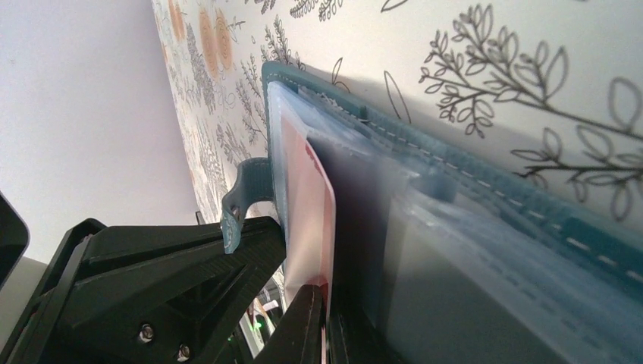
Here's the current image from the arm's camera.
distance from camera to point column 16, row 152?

Approx. 19.2 in.

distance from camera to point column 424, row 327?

Approx. 2.7 in.

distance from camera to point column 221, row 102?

Approx. 8.4 in.

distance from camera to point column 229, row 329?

Approx. 5.7 in.

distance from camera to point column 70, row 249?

Approx. 6.0 in.

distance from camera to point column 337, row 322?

Approx. 2.9 in.

